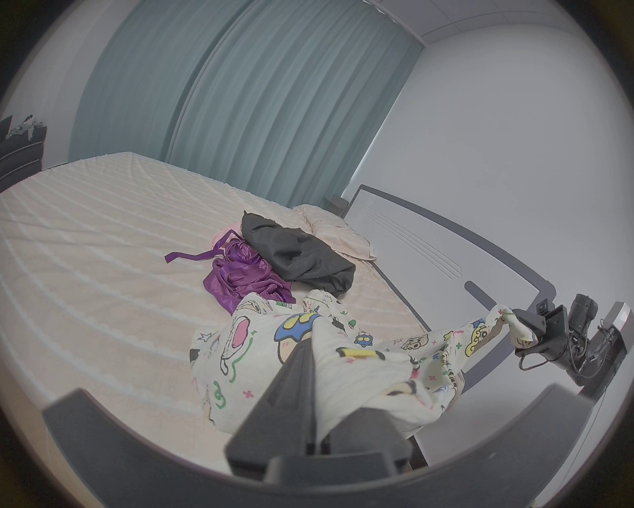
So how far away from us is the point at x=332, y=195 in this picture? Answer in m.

Around 1.823 m.

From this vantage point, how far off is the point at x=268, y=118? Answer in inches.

Around 47.4 in.

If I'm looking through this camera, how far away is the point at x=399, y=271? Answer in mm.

Around 854 mm.

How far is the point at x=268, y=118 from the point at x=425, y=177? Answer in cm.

Around 131.7 cm.

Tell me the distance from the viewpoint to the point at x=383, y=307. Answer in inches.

Around 26.2 in.

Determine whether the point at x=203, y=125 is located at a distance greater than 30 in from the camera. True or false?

True.

